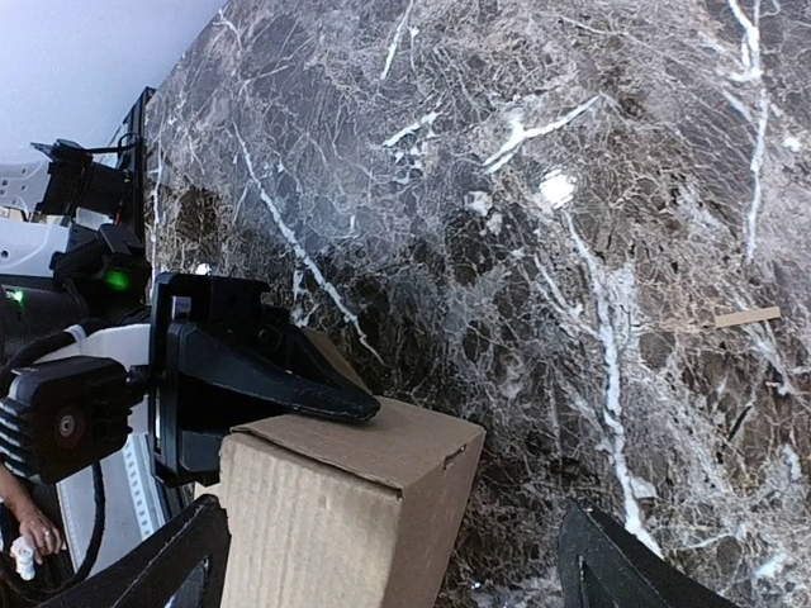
Must the end effector translate rightward to align with the plain brown paper box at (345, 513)? Answer: No
how much do we shift the wrist sideways to center the fingers on the tiny cardboard scrap at (741, 317) Answer: 5.5 in to the right
How far forward, along the gripper's axis, is the plain brown paper box from the tips of the jaws? Answer: 0.4 in
